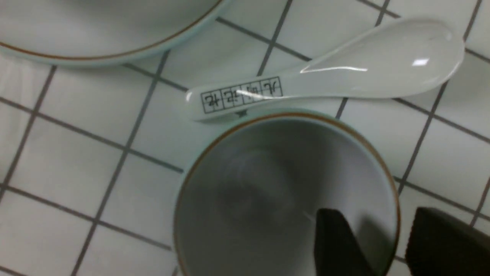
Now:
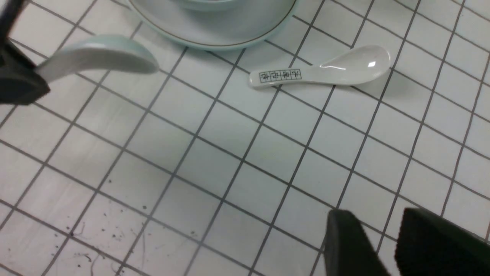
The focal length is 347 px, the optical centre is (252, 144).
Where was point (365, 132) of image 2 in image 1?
[401, 179]
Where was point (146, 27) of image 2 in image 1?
out of view
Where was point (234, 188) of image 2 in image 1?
out of view
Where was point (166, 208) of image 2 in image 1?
out of view
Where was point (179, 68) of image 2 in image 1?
[50, 96]
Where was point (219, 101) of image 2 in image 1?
[132, 152]
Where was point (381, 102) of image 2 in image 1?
[433, 116]
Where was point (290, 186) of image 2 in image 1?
out of view
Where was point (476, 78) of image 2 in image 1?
out of view
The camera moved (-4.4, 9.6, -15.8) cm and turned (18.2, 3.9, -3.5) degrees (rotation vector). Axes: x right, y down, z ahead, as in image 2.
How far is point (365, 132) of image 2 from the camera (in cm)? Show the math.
Match in image 1: (401, 179)
Lens distortion: small
Corrected for the turn = (401, 179) rotated by (-18.2, -3.9, 3.5) degrees = (380, 305)
Parallax in y = 305 − 132 = 173 px
Pixels from centre = 305 − 144 = 161 px
Depth = (focal length × move down − pixels from centre × move ahead) / parallax = (347 × 9.6 − 161 × (-15.8)) / 173 = (3331.2 − (-2543.8)) / 173 = 5875 / 173 = 34.0 cm
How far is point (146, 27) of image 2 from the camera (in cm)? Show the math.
Match in image 1: out of view, so can't triangulate
Estimated depth ≈ 33.1 cm
